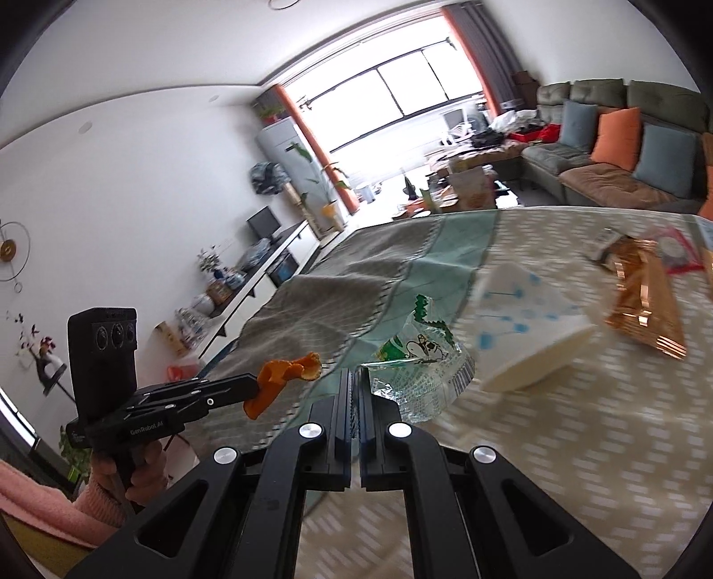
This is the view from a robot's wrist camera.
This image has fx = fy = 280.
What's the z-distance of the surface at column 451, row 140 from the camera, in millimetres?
Estimated at 3207 mm.
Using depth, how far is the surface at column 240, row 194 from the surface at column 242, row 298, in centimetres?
That's roughly 140.1 cm.
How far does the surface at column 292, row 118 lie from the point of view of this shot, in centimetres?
Approximately 298.1 cm.
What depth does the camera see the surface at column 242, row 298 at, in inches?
Its depth is about 78.6 in.
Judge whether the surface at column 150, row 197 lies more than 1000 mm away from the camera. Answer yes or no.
yes
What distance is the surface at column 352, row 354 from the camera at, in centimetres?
Depth: 25.6 cm.
